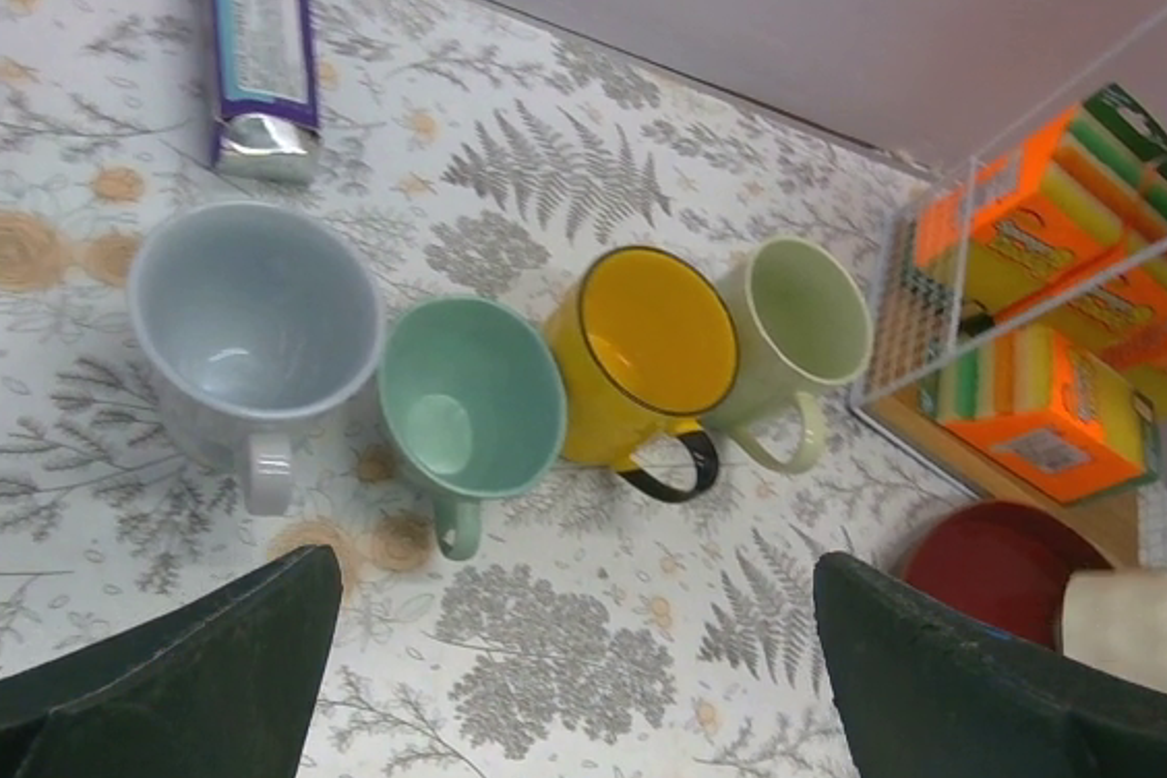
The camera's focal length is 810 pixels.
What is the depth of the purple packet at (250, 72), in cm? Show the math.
Physical span ≈ 4.6 cm
Opposite edges: (213, 74), (314, 71)
Span in the image = √((314 − 213)² + (74 − 71)²) = 101 px
Depth = focal length × physical span / span in the image = 810 × 4.6 / 101 = 36.9 cm
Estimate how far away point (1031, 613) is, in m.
0.567
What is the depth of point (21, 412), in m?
0.322
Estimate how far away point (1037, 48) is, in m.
0.606
